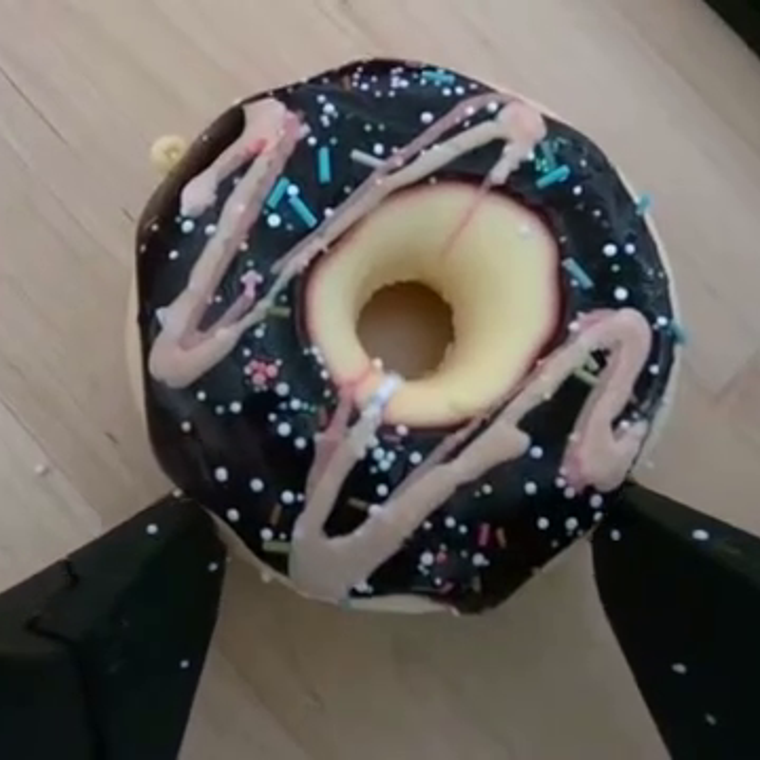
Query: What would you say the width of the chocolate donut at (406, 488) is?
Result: 6 centimetres
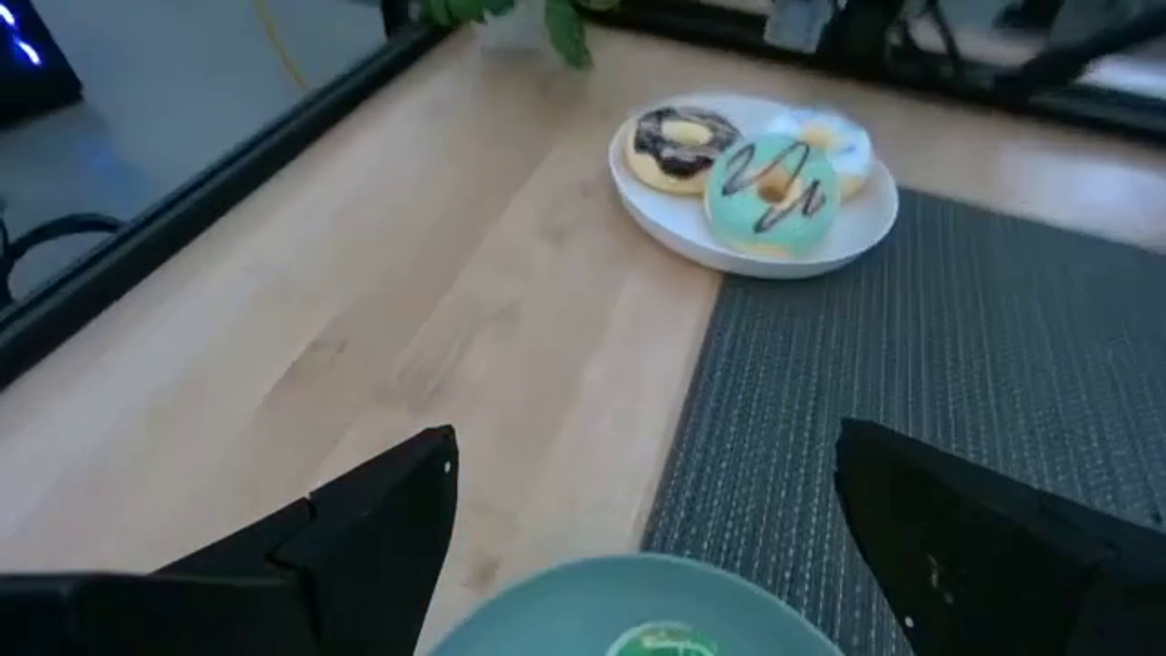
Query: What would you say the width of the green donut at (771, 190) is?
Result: 8 centimetres
